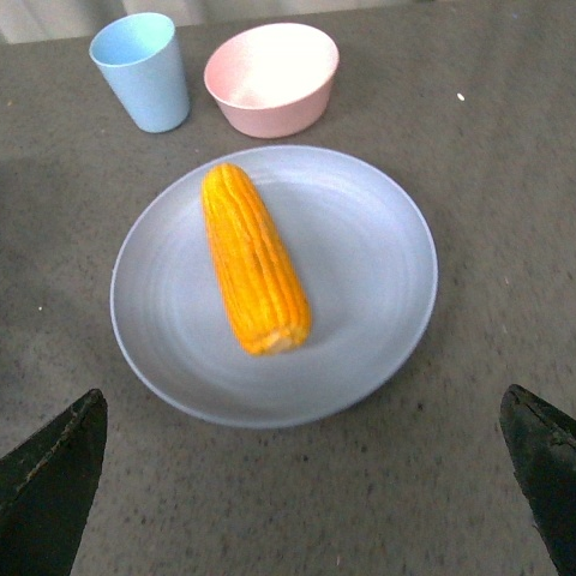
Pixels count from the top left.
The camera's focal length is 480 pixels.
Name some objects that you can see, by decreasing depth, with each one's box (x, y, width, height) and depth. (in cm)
pink bowl: [204, 23, 134, 115], 46.4 cm
light blue cup: [89, 13, 101, 120], 44.3 cm
gray plate: [110, 145, 328, 283], 34.7 cm
yellow corn cob: [202, 163, 109, 192], 29.0 cm

